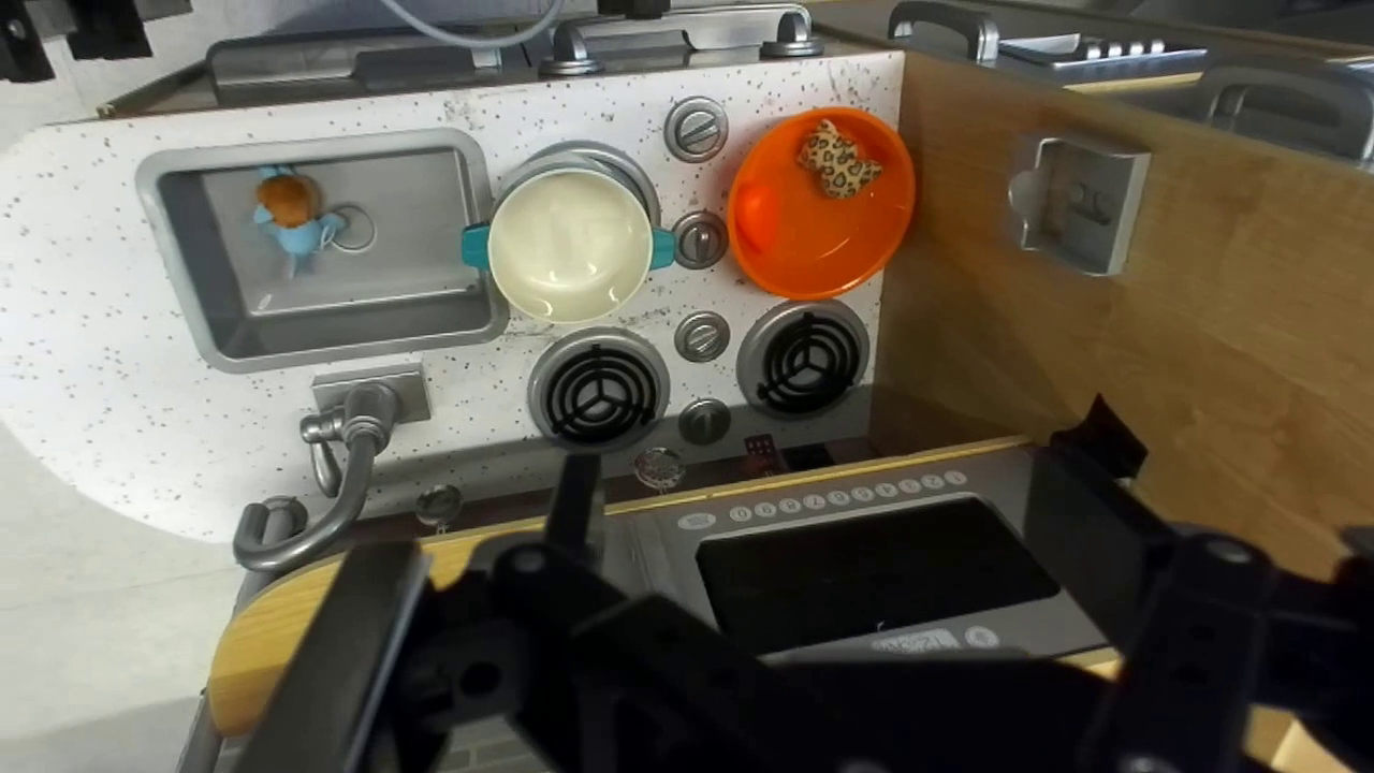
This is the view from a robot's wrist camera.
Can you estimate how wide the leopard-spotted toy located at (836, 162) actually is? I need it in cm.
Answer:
around 4.2 cm
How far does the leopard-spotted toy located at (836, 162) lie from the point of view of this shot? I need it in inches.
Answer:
around 25.8 in
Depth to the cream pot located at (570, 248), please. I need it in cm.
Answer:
around 64.7 cm
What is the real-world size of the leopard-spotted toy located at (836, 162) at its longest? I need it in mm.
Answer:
around 66 mm
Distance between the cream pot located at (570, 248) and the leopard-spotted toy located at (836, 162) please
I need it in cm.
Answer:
around 23.2 cm
